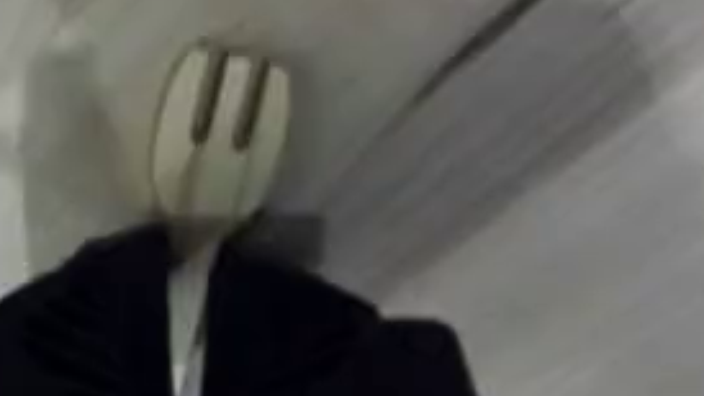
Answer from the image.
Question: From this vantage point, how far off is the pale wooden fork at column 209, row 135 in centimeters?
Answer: 19.9

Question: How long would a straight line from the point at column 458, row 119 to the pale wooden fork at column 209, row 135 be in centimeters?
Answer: 5.1

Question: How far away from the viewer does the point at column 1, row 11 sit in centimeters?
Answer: 17.5

